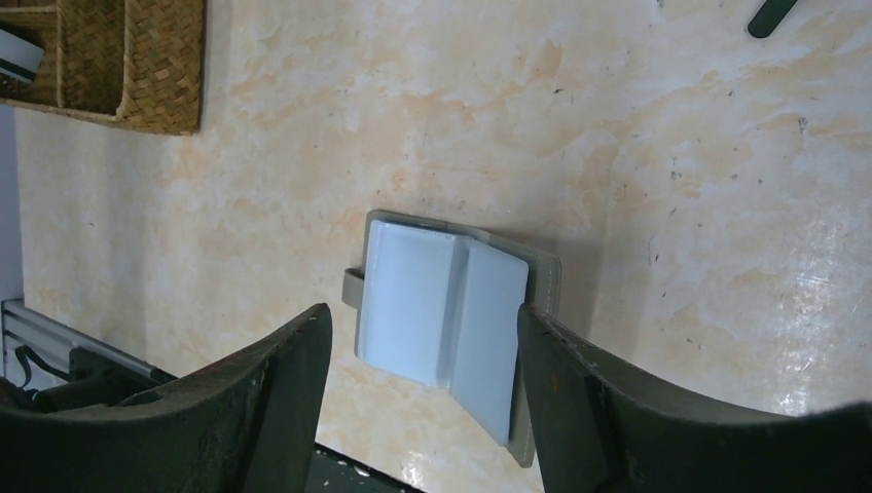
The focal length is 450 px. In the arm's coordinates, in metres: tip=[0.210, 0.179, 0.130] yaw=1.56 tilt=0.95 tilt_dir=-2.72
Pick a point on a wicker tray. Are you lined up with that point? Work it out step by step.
Wicker tray: at (140, 98)
Spot straight below the gripper: (505, 287)
Error right in the picture ~ -0.283 m
Error up in the picture ~ 0.125 m
Picture right, in the arm's axes = (cos(yaw), sin(yaw)) = (cos(1.56), sin(1.56)) = (0.011, 1.000)
Picture up, in the arm's axes = (-sin(yaw), cos(yaw)) = (-1.000, 0.011)
Move = error right * picture right + error up * picture up = -0.283 * (0.011, 1.000) + 0.125 * (-1.000, 0.011) = (-0.128, -0.282) m
Goal = tip + move = (0.210, 0.179) + (-0.128, -0.282) = (0.082, -0.103) m
Distance to move = sqrt((-0.128)**2 + (-0.282)**2) = 0.310 m
Lined up (within 0.02 m)? 0.310 >= 0.02, so no
